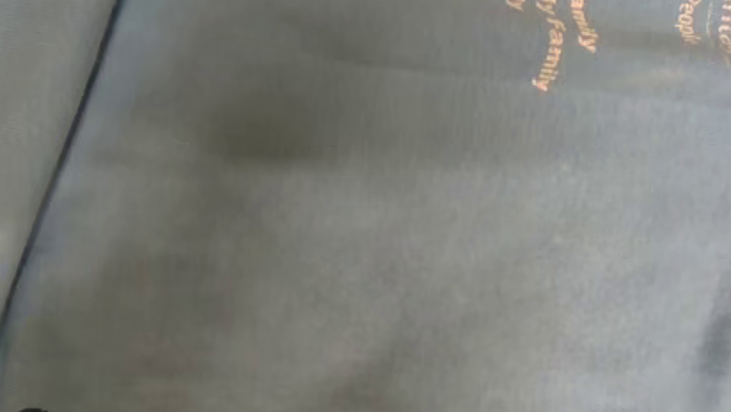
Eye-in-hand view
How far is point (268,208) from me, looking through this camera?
157 millimetres
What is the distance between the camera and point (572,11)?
158 millimetres
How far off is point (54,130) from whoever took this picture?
148 millimetres
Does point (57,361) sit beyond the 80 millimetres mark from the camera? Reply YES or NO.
YES
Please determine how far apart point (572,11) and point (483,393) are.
108 millimetres
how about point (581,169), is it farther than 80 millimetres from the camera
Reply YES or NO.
YES
